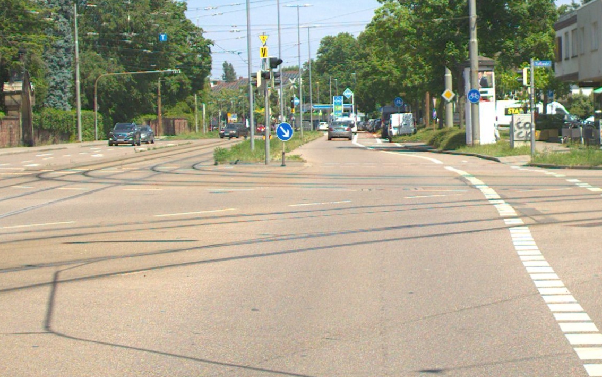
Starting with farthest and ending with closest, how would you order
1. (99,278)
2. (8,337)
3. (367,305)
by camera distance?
(99,278), (367,305), (8,337)

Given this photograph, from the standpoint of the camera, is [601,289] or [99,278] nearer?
[601,289]

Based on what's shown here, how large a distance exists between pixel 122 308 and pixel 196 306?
591 mm

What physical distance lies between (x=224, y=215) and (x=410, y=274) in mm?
11202

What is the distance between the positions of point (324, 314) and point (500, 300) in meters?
1.69

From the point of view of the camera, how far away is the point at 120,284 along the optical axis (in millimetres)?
16666

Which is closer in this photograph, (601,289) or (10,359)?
(10,359)

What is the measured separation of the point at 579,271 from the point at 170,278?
3913 mm

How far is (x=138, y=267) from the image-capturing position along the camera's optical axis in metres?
18.7

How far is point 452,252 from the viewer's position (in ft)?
65.6

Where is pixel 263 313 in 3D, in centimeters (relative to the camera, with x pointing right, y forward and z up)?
(-29, 1406, -96)

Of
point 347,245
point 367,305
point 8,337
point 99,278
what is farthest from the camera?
point 347,245

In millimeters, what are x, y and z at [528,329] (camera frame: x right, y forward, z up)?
(1590, 12709, -981)

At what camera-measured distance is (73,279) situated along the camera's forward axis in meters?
17.4

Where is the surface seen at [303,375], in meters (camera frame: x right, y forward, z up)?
(0.02, 10.75, -1.09)

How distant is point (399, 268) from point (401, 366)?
6911 mm

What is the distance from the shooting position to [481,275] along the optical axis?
17105mm

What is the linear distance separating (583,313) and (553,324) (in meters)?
0.81

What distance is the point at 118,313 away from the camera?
46.8 ft

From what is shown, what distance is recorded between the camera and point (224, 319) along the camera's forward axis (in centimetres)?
1366

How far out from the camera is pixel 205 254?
20.3m

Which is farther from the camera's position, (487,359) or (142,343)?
(142,343)

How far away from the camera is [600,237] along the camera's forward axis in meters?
21.6
